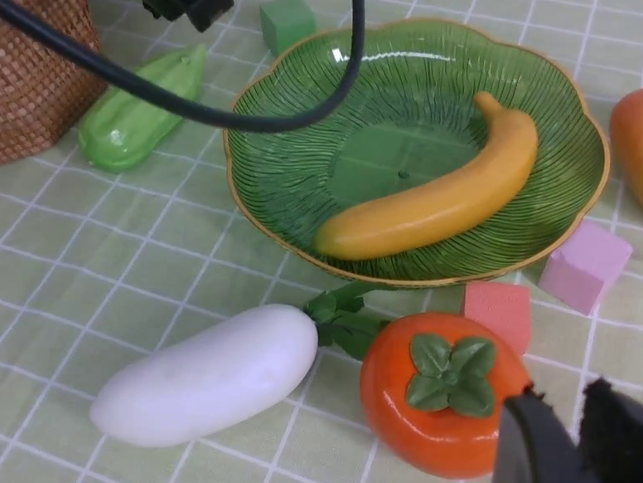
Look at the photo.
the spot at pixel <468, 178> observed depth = 46.1 cm.
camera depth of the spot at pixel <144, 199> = 53.5 cm.
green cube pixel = <287, 21>
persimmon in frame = True.
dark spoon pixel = Not in frame.
